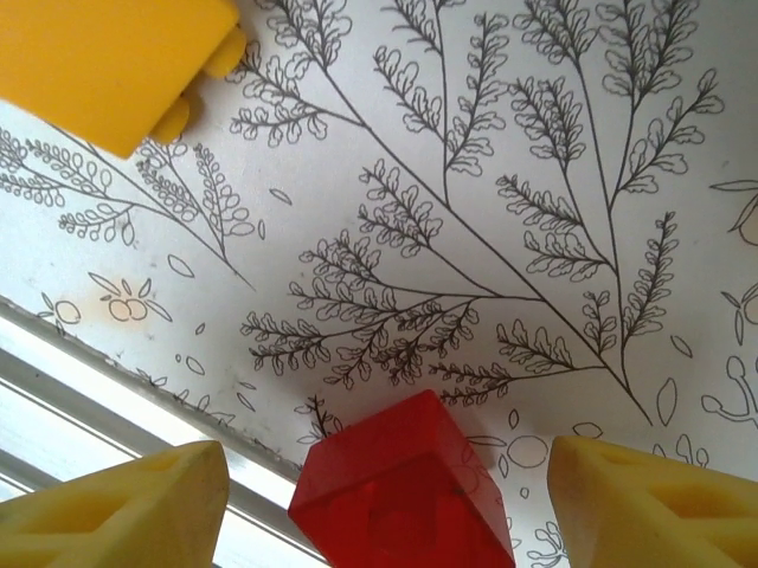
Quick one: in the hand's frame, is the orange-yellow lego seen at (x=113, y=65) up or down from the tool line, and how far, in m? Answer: 0.072 m up
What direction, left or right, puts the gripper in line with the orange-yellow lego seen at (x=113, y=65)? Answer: left
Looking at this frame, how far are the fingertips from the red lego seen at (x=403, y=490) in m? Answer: 0.010 m
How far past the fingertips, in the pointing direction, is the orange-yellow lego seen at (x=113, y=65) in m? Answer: 0.006 m
